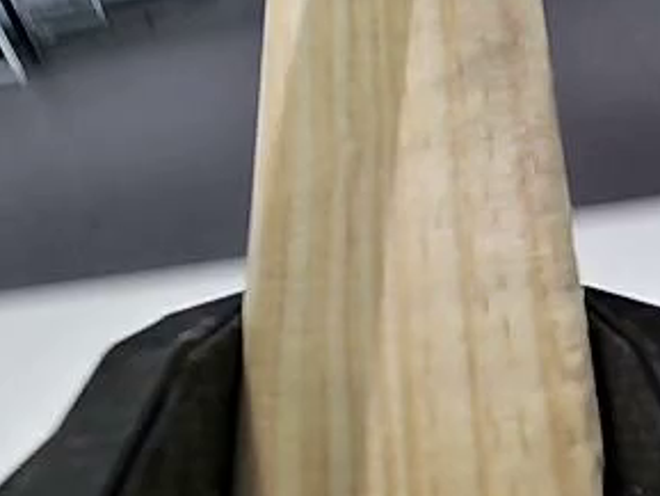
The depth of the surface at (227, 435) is 81mm.
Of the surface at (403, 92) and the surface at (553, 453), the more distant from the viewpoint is the surface at (403, 92).
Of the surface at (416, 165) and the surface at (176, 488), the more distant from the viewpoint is the surface at (416, 165).
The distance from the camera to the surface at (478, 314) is 79mm.
